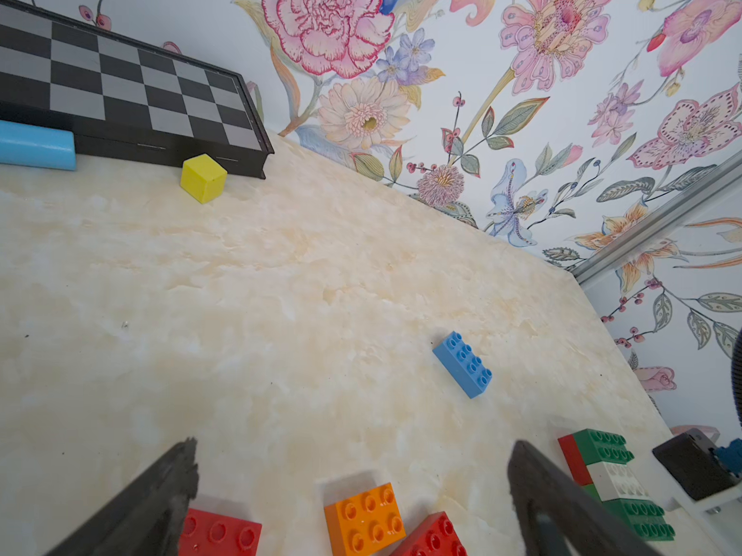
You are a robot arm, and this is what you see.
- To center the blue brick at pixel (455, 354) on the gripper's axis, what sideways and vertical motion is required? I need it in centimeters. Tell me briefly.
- You'd move 11.1 cm right and 14.0 cm down.
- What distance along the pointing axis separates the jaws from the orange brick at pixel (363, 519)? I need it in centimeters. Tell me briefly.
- It's 6.1 cm.
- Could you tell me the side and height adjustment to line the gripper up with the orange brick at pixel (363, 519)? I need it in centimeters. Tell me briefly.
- You'd go 0.6 cm right and 14.2 cm down.
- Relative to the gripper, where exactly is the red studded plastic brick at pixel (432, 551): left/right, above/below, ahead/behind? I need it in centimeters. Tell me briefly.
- Travel 5.5 cm right, 17.1 cm down and 5.7 cm forward.
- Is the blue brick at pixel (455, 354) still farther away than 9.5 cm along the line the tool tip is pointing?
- yes
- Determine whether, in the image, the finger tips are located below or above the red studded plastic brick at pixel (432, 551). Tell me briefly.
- In the image, the finger tips are above the red studded plastic brick at pixel (432, 551).
